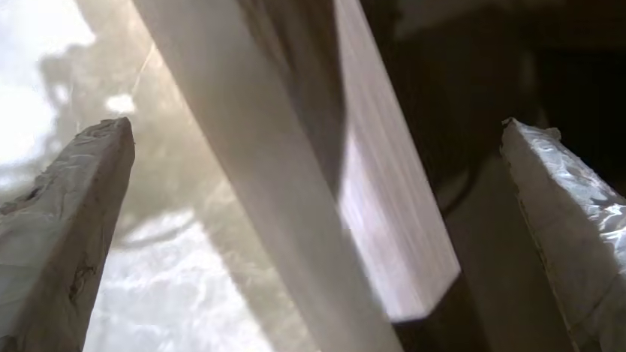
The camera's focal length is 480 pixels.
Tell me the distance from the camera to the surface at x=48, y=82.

457 mm

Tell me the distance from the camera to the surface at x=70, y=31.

454 mm

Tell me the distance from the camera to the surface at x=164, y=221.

525 mm

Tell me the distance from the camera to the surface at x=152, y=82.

491 mm

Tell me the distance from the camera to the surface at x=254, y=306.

584 mm

